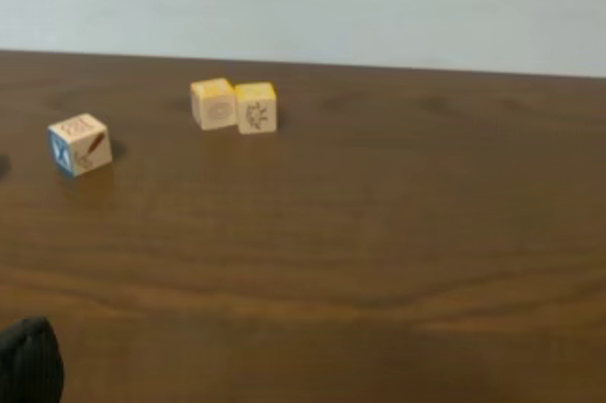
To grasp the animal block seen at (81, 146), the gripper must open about 1.5 inches.
